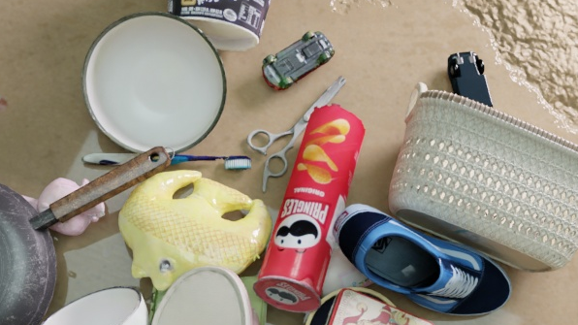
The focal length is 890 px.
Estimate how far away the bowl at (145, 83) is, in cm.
98.5
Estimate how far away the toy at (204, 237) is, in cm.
96.1
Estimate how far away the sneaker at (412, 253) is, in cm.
95.3
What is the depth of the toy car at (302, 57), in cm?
105.5
